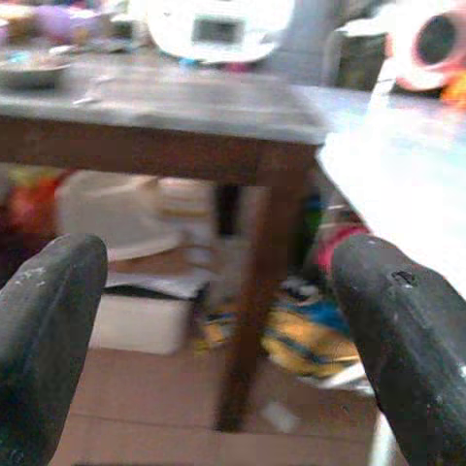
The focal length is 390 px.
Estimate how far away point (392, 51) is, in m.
0.731
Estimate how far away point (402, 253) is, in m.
0.082
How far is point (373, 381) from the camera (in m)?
0.077
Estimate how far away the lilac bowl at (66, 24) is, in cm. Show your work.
Physical span ≈ 13.4 cm
Edges: (38, 23), (98, 27)
Apparent span = √((98 - 38)² + (27 - 23)²) = 60 px
Depth = focal length · physical span / apparent span = 390 · 13.4 / 60 = 87.1 cm
